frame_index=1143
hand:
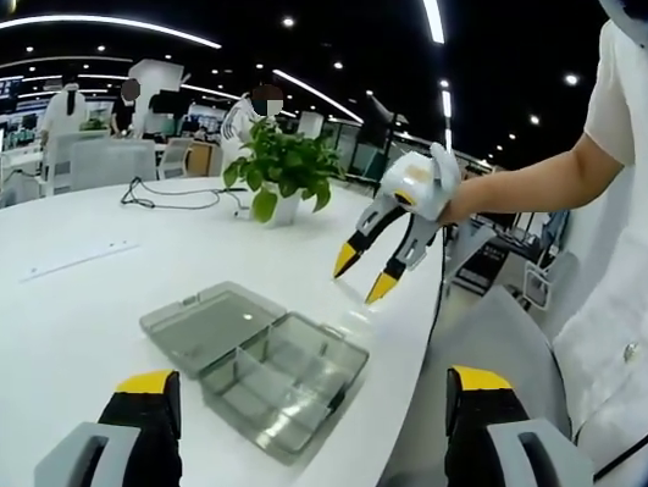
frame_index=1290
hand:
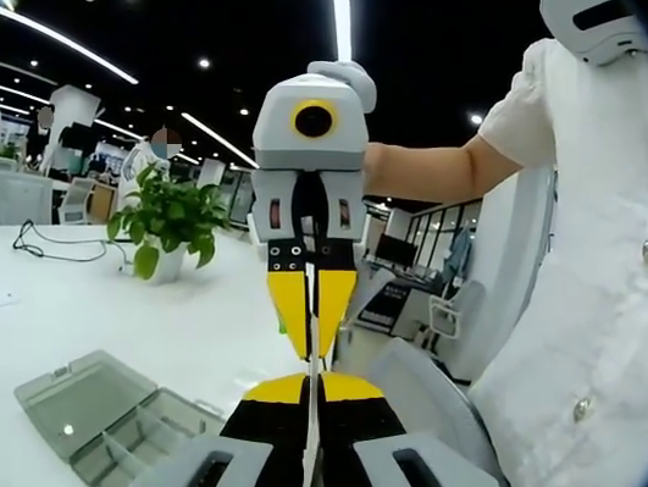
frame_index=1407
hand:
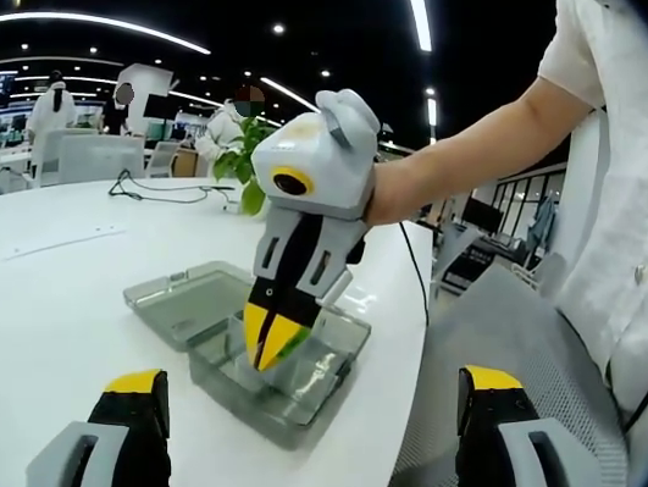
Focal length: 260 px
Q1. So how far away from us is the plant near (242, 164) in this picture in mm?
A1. 659 millimetres

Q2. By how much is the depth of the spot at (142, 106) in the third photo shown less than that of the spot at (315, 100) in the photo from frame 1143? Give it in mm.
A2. 1607 millimetres

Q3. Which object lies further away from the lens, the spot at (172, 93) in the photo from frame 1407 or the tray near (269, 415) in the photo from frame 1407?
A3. the spot at (172, 93) in the photo from frame 1407

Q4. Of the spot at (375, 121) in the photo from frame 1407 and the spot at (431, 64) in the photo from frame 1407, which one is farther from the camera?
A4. the spot at (431, 64) in the photo from frame 1407

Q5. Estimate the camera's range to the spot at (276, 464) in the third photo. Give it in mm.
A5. 133 millimetres

